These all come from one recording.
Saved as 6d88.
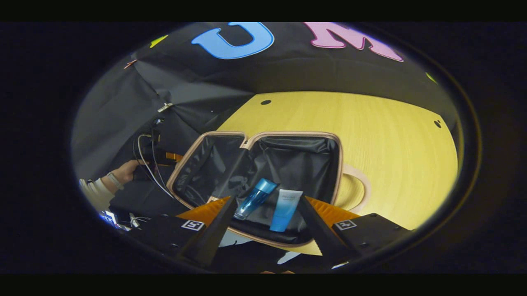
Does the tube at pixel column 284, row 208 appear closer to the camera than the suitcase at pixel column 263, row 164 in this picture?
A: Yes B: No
A
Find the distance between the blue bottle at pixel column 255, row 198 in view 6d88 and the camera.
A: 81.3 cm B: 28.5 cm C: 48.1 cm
B
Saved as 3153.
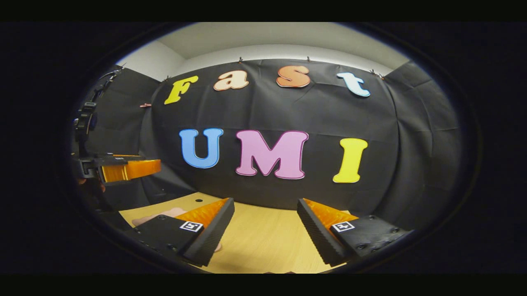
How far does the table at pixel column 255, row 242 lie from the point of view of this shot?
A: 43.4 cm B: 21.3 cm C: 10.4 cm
A
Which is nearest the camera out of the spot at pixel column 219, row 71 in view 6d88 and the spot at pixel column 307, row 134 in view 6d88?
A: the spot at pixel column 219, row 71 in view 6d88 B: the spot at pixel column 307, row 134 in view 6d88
B
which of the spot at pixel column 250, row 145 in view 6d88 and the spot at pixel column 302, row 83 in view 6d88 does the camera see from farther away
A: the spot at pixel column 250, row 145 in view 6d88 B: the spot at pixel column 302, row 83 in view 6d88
B
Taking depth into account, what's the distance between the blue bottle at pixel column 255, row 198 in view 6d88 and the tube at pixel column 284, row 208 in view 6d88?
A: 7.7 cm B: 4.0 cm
A
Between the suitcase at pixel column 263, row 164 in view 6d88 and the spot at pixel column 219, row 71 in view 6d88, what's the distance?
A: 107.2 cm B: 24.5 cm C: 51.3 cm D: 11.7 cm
C
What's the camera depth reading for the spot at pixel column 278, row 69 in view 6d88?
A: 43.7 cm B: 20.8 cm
A
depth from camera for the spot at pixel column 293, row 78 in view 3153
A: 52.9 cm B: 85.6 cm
A
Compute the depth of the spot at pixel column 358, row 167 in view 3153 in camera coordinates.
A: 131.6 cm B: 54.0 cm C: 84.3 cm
B
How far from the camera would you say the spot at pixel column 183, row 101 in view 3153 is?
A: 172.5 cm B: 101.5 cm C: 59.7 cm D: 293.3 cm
C
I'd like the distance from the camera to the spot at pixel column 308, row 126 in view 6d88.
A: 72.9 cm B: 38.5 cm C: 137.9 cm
B
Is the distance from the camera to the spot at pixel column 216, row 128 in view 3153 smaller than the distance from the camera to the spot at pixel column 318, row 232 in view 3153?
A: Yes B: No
B
